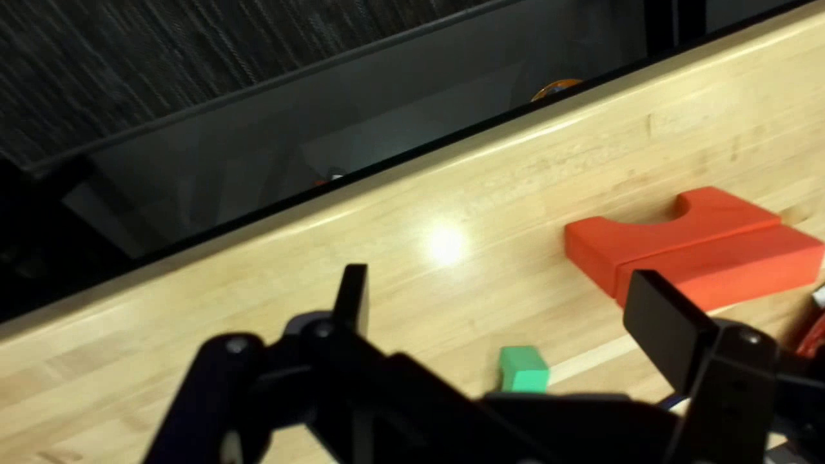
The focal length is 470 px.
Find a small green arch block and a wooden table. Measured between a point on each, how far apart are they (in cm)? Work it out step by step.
Small green arch block: pixel (526, 374), depth ≈ 45.0 cm
Wooden table: pixel (413, 257), depth ≈ 40.8 cm
Gap in the image plane ≈ 15.7 cm
Depth gap = 45.0 − 40.8 = 4.2 cm
Distance = √(gap in the image plane² + depth gap²) = √(15.7² + 4.2²) = 16.3 cm
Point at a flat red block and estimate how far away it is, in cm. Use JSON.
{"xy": [728, 267], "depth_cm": 33.9}
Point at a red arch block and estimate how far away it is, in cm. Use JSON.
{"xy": [682, 226], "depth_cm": 39.2}
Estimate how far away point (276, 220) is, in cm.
37.9
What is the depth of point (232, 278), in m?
0.38
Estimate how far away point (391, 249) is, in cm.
39.8
